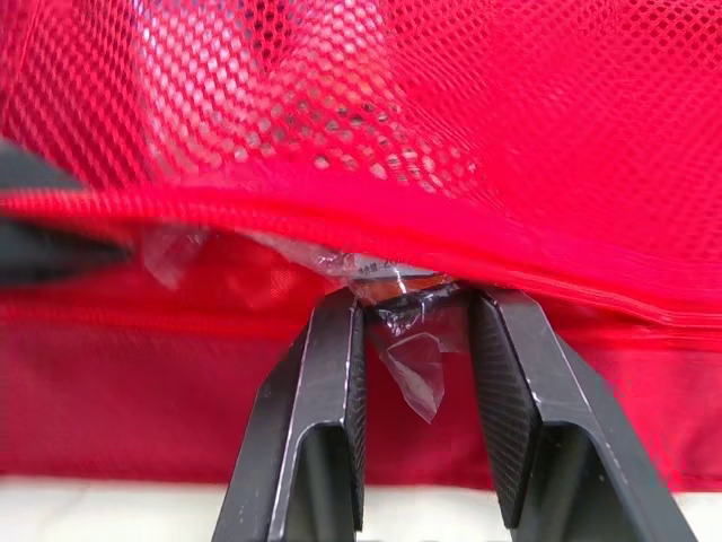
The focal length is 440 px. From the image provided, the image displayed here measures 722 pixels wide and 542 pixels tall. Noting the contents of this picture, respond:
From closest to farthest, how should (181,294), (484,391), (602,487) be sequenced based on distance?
1. (602,487)
2. (484,391)
3. (181,294)

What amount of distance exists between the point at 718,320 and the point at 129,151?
0.492ft

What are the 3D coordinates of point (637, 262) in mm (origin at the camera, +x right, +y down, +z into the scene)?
(72, -3, 113)

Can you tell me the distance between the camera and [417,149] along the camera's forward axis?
0.105 m

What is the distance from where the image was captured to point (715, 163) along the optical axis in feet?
0.432

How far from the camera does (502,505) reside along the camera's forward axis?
72 mm

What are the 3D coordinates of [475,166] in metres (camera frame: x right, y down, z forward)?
(0.030, -0.028, 0.116)

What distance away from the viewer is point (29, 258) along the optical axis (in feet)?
0.243

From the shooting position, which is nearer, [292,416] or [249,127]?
[292,416]

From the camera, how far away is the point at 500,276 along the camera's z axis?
82 mm

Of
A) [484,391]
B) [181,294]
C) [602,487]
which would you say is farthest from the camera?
[181,294]

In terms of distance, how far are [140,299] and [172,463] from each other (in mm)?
39

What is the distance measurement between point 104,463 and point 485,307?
9.3 cm

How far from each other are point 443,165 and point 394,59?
36 millimetres

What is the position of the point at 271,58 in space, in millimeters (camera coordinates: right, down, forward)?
(-23, -53, 108)

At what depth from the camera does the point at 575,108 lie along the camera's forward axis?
0.434 ft

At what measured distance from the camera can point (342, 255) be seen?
0.084 metres

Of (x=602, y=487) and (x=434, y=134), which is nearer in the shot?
(x=602, y=487)

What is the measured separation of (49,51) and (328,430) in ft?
0.429

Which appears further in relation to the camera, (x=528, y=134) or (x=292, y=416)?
(x=528, y=134)

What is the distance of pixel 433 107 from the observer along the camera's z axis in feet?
0.386

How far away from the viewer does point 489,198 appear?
0.367ft

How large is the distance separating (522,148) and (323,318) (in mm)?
83
